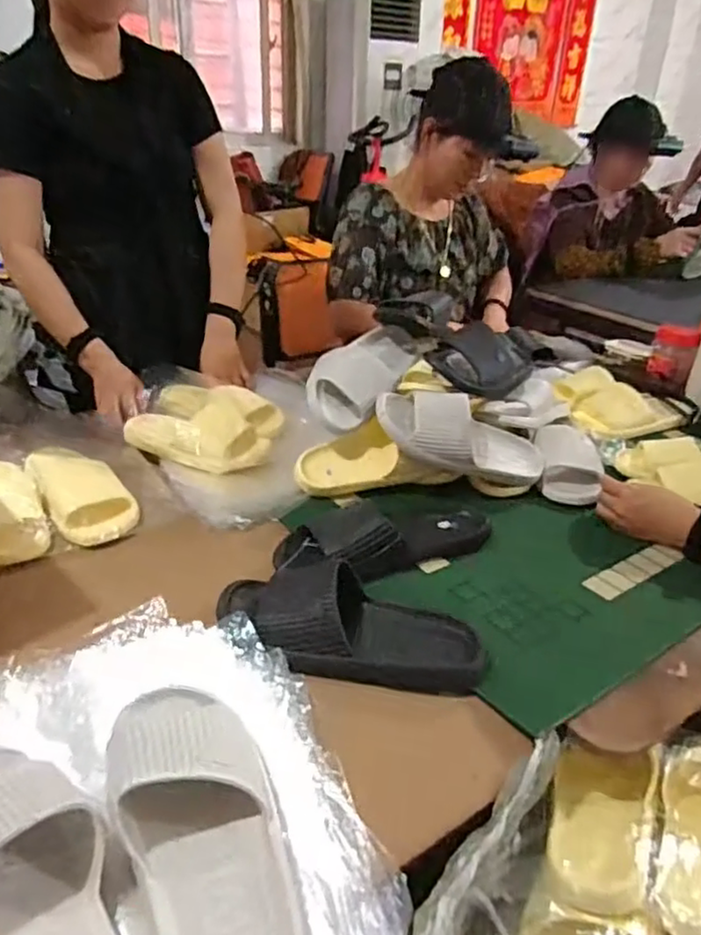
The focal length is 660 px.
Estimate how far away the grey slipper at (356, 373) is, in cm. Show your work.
Edge pixels: (400, 329), (318, 419)
Physical span across the view ≈ 19.5 cm
Span in pixels = sqrt((400 - 318)^2 + (419 - 329)^2) = 122 px
Distance = focal length * physical span / span in pixels = 660 * 19.5 / 122 = 105.5 cm
